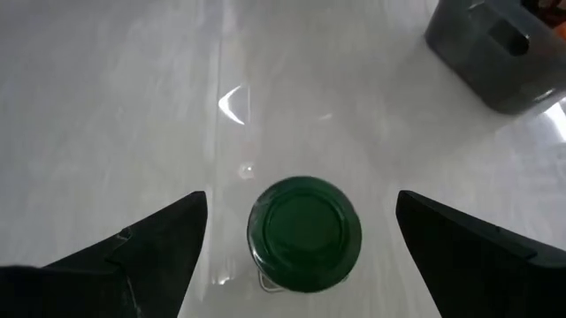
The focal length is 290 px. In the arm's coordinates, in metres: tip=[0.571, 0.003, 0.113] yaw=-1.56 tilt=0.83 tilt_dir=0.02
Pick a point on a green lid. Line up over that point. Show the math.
Green lid: pixel (303, 222)
Spot straight below the gripper: (309, 209)
Offset right in the image ≈ -0.003 m
Offset up in the image ≈ -0.004 m
Image right, in the arm's axes = (cos(yaw), sin(yaw)) = (cos(-1.56), sin(-1.56)) = (0.011, -1.000)
Image up, in the arm's axes = (-sin(yaw), cos(yaw)) = (1.000, 0.011)
Move = offset right · image right + offset up · image up = -0.003 · (0.011, -1.000) + (-0.004) · (1.000, 0.011) = (-0.004, 0.003) m
Target = tip + move = (0.571, 0.003) + (-0.004, 0.003) = (0.567, 0.006) m
Length of the move = √((-0.004)² + 0.003²) = 0.005 m
Lined up to begin with (within 0.02 m)? 0.005 < 0.02, so yes
